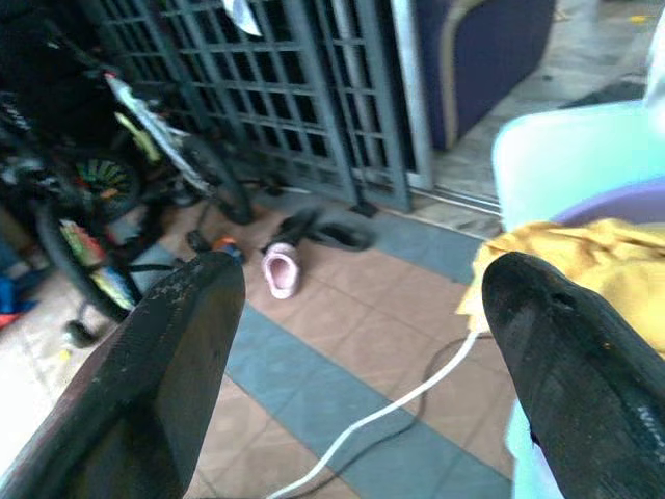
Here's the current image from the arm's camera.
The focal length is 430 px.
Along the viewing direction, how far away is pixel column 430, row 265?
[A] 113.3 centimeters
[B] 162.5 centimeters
[A]

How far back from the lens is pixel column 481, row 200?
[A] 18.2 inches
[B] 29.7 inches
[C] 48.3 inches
[C]

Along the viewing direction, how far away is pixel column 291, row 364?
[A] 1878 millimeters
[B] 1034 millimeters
[B]

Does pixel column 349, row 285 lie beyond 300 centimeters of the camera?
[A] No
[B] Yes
[A]

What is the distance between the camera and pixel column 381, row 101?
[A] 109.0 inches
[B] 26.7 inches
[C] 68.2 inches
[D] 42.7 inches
[D]

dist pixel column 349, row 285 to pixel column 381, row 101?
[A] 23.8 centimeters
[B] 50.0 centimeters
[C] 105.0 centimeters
[B]

